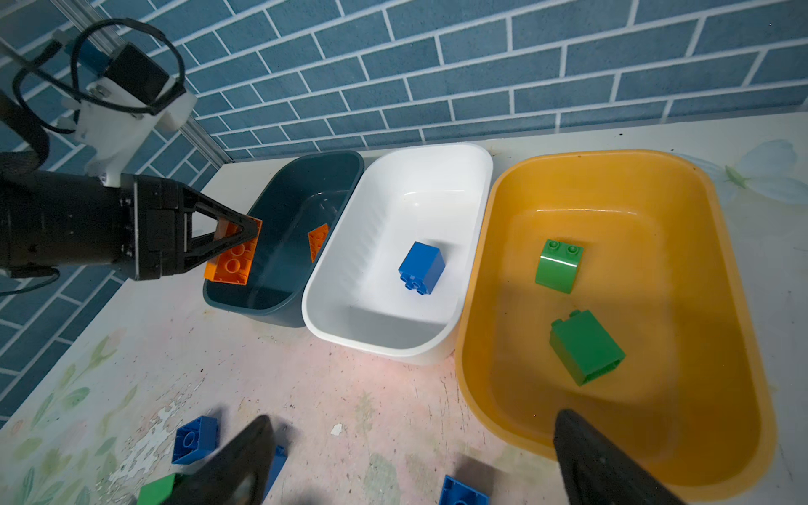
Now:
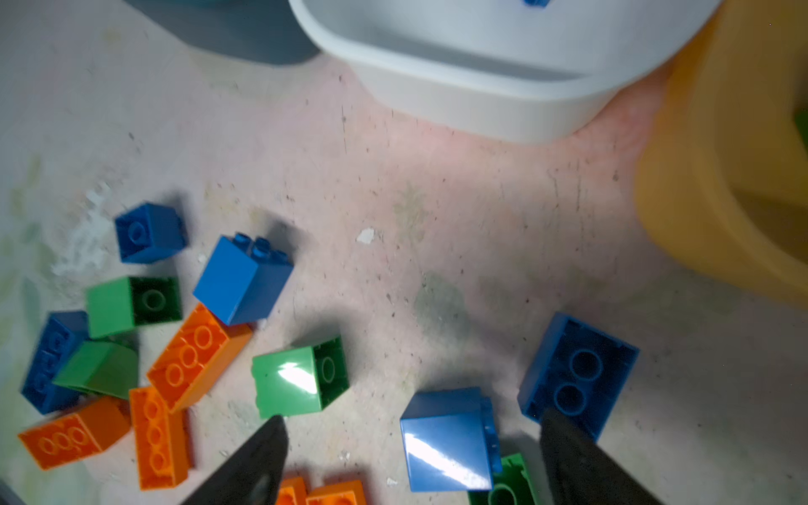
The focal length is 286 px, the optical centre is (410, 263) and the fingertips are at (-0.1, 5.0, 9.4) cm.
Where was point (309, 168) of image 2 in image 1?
[306, 385]
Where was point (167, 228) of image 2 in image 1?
[209, 434]
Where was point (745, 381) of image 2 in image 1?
out of view
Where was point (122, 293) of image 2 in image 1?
[166, 487]
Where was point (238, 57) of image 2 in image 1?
[276, 324]
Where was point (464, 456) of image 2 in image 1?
out of view
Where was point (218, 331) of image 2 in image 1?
out of view
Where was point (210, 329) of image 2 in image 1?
out of view
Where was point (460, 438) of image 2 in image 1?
out of view
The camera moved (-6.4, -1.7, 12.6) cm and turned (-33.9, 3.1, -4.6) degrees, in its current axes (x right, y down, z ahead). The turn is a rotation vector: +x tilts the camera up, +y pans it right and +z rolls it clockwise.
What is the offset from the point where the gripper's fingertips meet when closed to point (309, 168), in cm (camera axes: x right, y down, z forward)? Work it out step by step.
Match in image 1: (306, 385)
Lens distortion: small, but non-square pixels can throw off triangulation
Depth ≈ 19.1 cm
Right of the camera ≈ -6.8 cm
Down from the camera ≈ -5.9 cm
Offset = (right, down, depth) - fingertips = (-6.8, -5.9, 19.1) - (-0.1, 5.0, 9.4) = (-6.7, -10.9, 9.7) cm
Would the fingertips close on that exact spot? no
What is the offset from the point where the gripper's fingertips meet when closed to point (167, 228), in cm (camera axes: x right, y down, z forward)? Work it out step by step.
Match in image 1: (209, 434)
Lens distortion: small, but non-square pixels can throw off triangulation
Depth ≈ 20.2 cm
Right of the camera ≈ -17.3 cm
Down from the camera ≈ -2.3 cm
Offset = (right, down, depth) - fingertips = (-17.3, -2.3, 20.2) - (-0.1, 5.0, 9.4) = (-17.2, -7.3, 10.8) cm
Would the fingertips close on that exact spot? no
